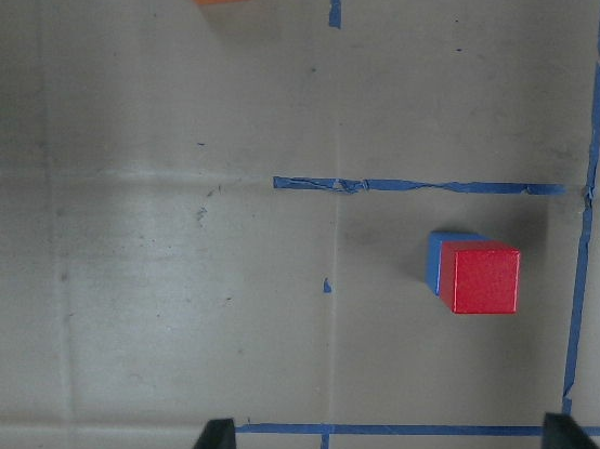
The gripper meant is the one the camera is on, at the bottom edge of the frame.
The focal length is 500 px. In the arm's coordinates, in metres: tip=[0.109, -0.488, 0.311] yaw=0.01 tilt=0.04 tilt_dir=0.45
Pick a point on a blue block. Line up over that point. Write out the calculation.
Blue block: pixel (437, 238)
Spot straight below the gripper: (350, 277)
Offset right in the picture ≈ 0.074 m
Offset up in the picture ≈ 0.036 m
Picture right, in the arm's axes = (cos(yaw), sin(yaw)) = (cos(0.01), sin(0.01)) = (1.000, 0.010)
Picture up, in the arm's axes = (-sin(yaw), cos(yaw)) = (-0.010, 1.000)
Move = offset right × picture right + offset up × picture up = 0.074 × (1.000, 0.010) + 0.036 × (-0.010, 1.000) = (0.074, 0.037) m
Target = tip + move = (0.109, -0.488) + (0.074, 0.037) = (0.183, -0.451) m
Distance to move = √(0.074² + 0.037²) = 0.083 m
Lined up before the move (within 0.02 m)? 0.083 ≥ 0.02, so no
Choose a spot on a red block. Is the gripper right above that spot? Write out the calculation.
Red block: pixel (480, 271)
Spot straight below the gripper: (350, 277)
Offset right in the picture ≈ 0.092 m
Offset up in the picture ≈ 0.017 m
Picture right, in the arm's axes = (cos(yaw), sin(yaw)) = (cos(0.01), sin(0.01)) = (1.000, 0.010)
Picture up, in the arm's axes = (-sin(yaw), cos(yaw)) = (-0.010, 1.000)
Move = offset right × picture right + offset up × picture up = 0.092 × (1.000, 0.010) + 0.017 × (-0.010, 1.000) = (0.092, 0.018) m
Target = tip + move = (0.109, -0.488) + (0.092, 0.018) = (0.201, -0.470) m
Distance to move = √(0.092² + 0.018²) = 0.094 m
Lined up (within 0.02 m)? 0.094 ≥ 0.02, so no
